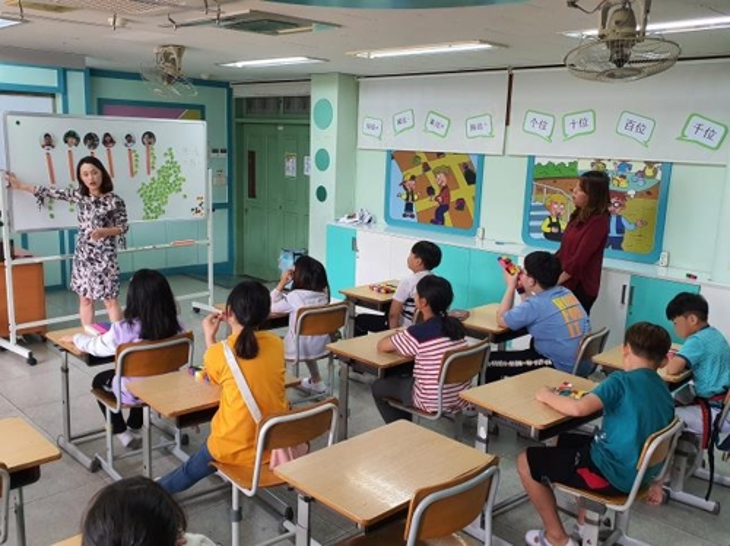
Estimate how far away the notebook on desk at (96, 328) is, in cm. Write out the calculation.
Endpoints: (84, 330), (109, 327)
True size ≈ 13.5 cm
Size in the image = √((109 - 84)² + (330 - 327)²) = 25 px
Focal length ≈ 670 px
Depth = focal length × true size / size in the image = 670 × 13.5 / 25 = 361.8 cm
